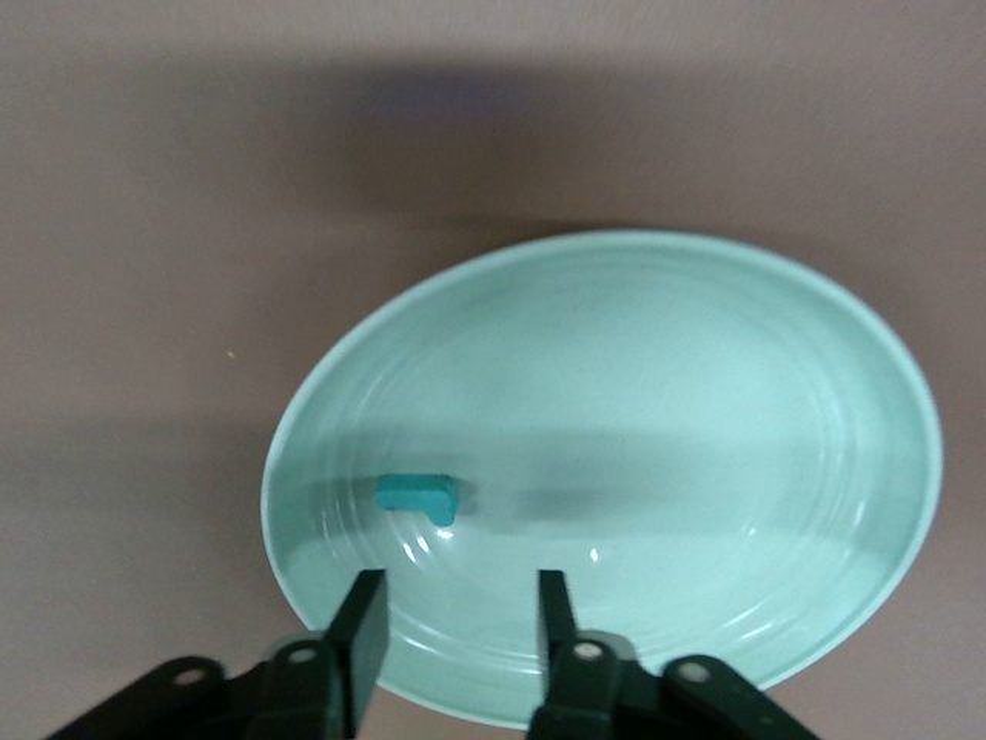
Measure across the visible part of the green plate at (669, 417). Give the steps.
Actual size ≈ 18.7 cm
Edge pixels: (264, 526), (936, 417)
Size in pixels = √((936 − 264)² + (526 − 417)²) = 681 px
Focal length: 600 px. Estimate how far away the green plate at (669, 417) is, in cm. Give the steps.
Distance from the camera = focal length × actual size / size in pixels = 600 × 18.7 / 681 = 16.5 cm
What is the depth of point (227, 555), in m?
0.217
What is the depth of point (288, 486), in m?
0.171
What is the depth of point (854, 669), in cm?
25.7
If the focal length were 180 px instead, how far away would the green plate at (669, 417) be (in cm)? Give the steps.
Distance from the camera = focal length × actual size / size in pixels = 180 × 18.7 / 681 = 4.9 cm
